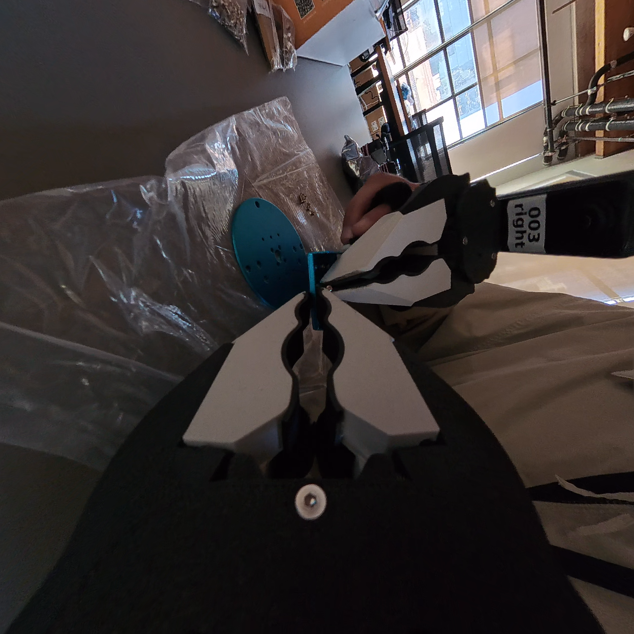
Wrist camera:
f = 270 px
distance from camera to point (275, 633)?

3.6 cm

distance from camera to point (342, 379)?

8.1 cm

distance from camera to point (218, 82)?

17.1 cm

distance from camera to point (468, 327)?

35.7 cm

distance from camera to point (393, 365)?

8.6 cm

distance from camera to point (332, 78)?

42.7 cm

